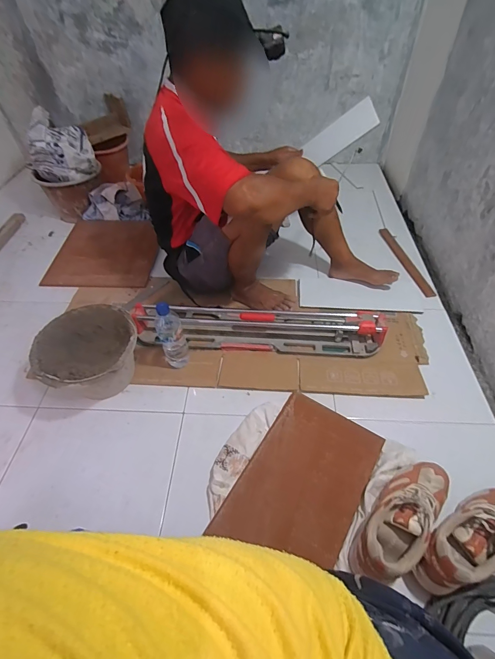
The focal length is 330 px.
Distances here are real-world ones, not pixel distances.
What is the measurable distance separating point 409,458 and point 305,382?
30.4 cm

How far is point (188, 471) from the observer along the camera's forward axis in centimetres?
78.5

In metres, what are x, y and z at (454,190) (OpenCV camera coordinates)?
(0.704, -0.474, 1.130)

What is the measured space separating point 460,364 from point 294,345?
0.470 metres

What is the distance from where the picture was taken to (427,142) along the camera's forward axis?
4.330 feet

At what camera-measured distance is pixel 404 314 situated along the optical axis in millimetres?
1076

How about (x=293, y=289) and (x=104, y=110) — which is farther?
(x=104, y=110)

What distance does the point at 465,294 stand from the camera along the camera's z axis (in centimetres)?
105.6

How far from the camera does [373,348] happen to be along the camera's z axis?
0.968 metres

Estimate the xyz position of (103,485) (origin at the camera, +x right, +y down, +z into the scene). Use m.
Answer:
(-0.342, 0.370, 0.785)

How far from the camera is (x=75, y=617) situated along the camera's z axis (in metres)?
0.113

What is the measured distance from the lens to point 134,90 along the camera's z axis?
1.579 meters

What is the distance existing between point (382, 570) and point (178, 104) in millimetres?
1042

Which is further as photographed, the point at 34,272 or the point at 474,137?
the point at 34,272

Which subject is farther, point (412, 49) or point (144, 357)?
point (412, 49)

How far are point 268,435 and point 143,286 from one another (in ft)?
2.310

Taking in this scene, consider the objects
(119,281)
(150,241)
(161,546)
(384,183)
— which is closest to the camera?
(161,546)

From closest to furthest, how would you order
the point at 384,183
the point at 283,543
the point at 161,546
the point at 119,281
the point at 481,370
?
the point at 161,546
the point at 283,543
the point at 481,370
the point at 119,281
the point at 384,183

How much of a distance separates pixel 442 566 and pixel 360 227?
116.0cm

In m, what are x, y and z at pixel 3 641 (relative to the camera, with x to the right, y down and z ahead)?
(-0.071, 0.090, 0.096)

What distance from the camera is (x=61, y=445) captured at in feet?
2.757

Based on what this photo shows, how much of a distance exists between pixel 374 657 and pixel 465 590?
1.883ft

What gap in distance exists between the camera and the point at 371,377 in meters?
0.923
